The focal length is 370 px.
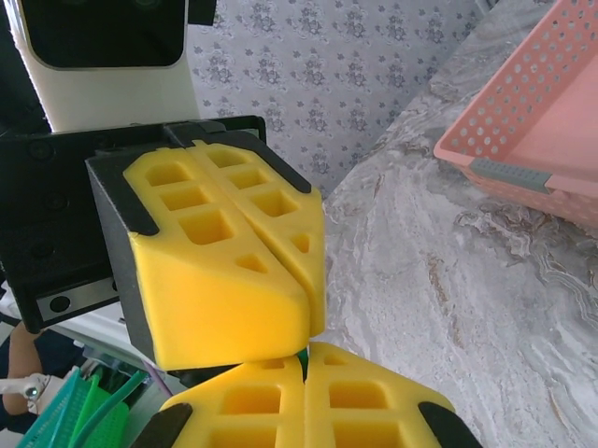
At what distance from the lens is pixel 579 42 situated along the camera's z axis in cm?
40.5

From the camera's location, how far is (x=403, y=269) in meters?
0.443

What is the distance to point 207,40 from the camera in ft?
2.025

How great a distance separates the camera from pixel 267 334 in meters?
0.075

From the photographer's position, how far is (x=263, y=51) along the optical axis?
2.123 ft

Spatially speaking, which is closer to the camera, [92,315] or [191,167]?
[191,167]

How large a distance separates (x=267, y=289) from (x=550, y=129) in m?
0.451

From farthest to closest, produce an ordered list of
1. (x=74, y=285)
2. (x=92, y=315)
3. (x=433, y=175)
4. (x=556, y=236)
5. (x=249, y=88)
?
(x=249, y=88)
(x=433, y=175)
(x=92, y=315)
(x=556, y=236)
(x=74, y=285)

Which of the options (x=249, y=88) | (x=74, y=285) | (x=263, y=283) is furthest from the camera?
(x=249, y=88)

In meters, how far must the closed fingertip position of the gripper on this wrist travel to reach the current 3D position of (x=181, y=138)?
0.074

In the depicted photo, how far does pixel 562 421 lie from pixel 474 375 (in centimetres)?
6.8

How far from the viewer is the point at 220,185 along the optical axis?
0.312 feet

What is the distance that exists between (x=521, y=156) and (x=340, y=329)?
0.294 m

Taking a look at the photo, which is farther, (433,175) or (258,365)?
(433,175)

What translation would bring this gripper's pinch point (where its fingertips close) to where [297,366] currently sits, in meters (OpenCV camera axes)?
(-0.002, -0.005, -0.015)

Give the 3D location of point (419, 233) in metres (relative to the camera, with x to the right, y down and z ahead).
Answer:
(0.150, 0.012, 0.460)

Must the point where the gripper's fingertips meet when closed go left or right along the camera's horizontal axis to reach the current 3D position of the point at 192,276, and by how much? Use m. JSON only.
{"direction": "left", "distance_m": 0.023}

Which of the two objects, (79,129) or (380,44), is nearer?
(79,129)

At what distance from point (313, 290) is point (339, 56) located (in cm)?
69.9

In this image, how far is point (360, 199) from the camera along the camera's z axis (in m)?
0.611

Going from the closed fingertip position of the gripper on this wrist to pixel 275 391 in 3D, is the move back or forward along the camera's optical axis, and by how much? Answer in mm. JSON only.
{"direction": "back", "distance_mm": 22}

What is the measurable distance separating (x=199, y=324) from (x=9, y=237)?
2.77 inches

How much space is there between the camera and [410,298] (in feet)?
1.340

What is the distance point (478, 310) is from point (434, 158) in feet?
0.854

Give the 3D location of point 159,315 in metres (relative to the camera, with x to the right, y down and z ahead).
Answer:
(-0.030, 0.020, 0.078)

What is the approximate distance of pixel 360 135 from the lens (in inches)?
29.56

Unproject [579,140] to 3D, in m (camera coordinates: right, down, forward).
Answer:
(0.283, -0.085, 0.365)
